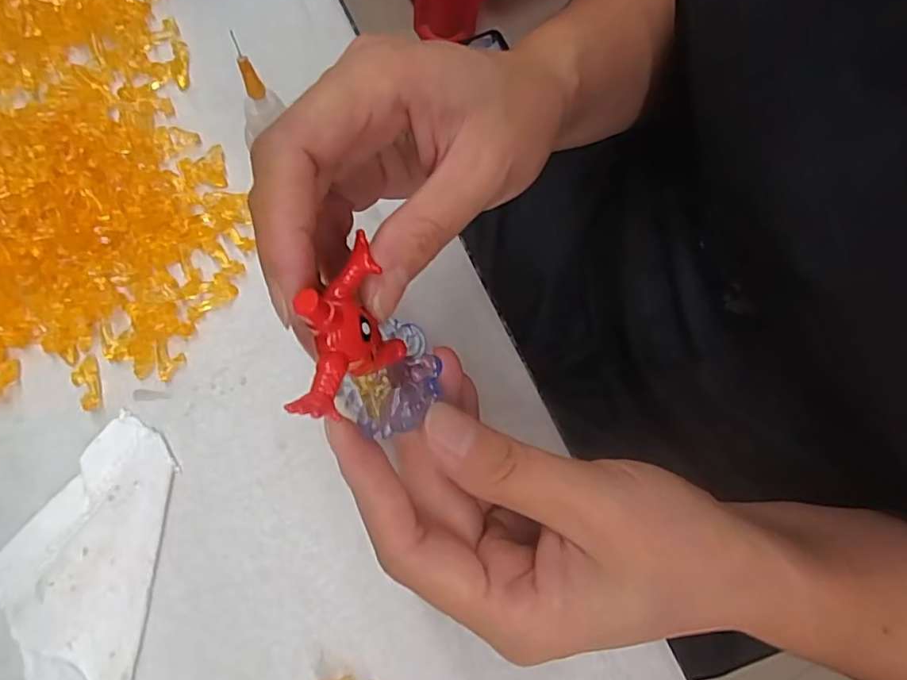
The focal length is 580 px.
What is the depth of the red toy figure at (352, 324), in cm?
14.0
